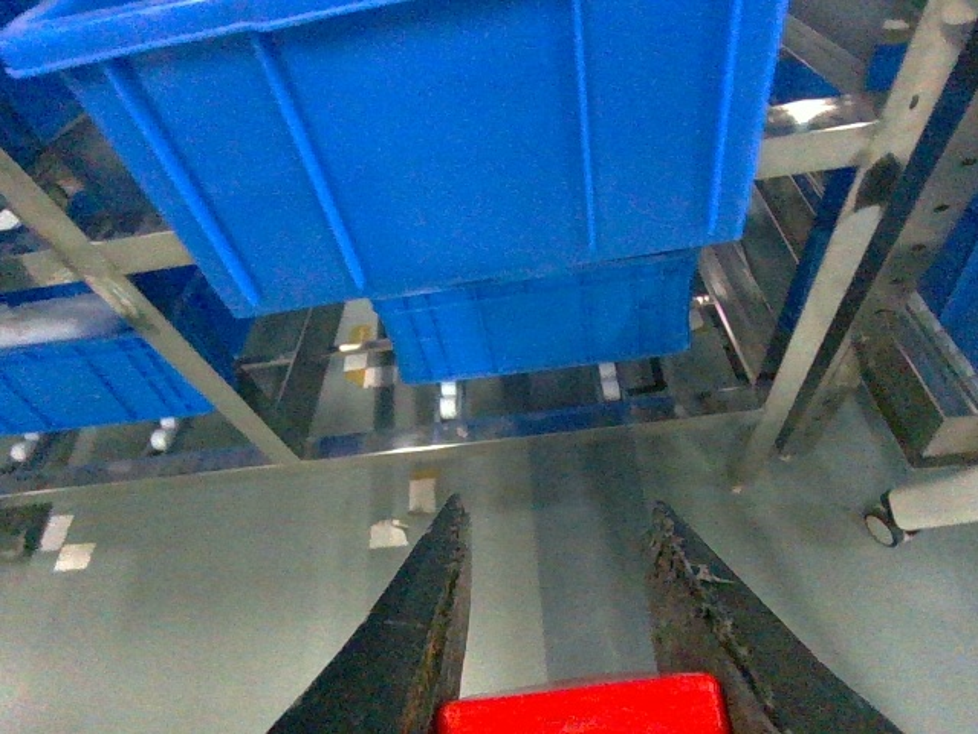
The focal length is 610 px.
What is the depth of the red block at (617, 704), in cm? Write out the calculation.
Real size ≈ 3.2 cm
Endpoints: (448, 704), (723, 704)
Size in pixels = 723 − 448 = 275 px
Distance = focal length × real size ÷ size in pixels = 610 × 3.2 ÷ 275 = 7.1 cm
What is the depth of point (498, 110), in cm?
28.9
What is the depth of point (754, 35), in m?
0.269
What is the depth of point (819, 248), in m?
0.623
